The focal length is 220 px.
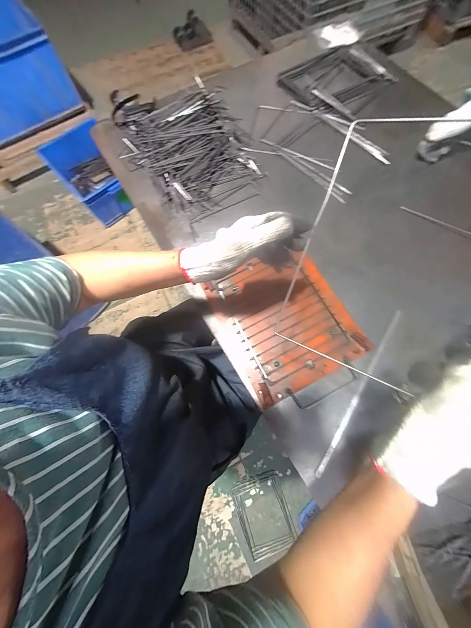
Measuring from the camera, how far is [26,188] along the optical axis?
147.6 cm

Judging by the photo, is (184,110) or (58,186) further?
(58,186)

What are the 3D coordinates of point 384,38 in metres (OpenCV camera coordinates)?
(1.135, -2.100, 1.669)

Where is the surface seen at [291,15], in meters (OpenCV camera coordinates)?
(0.383, -2.055, 1.506)

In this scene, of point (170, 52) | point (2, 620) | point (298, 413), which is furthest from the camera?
point (170, 52)

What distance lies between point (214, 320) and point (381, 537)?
1.248ft

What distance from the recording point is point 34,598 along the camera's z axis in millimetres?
113

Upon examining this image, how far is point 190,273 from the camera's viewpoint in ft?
0.960

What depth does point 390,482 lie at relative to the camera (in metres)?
0.208

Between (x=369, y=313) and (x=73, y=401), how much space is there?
0.522 metres

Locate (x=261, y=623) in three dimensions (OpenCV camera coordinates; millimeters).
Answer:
(22, 266, 188)

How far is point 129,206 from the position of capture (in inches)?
54.14

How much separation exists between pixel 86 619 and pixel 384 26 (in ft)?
9.614

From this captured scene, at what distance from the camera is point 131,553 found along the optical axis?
0.544ft

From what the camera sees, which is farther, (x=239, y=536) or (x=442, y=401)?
(x=239, y=536)

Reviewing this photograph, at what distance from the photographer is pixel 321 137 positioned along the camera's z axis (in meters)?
0.611

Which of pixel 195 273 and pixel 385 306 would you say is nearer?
pixel 195 273

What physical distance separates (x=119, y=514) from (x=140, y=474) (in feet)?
0.106

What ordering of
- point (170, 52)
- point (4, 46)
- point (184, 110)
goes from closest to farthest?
point (184, 110), point (4, 46), point (170, 52)

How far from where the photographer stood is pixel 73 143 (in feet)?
4.593

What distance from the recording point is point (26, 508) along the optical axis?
12.4 centimetres

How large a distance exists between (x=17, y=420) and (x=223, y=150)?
0.663 meters

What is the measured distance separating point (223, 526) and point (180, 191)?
126.7 centimetres
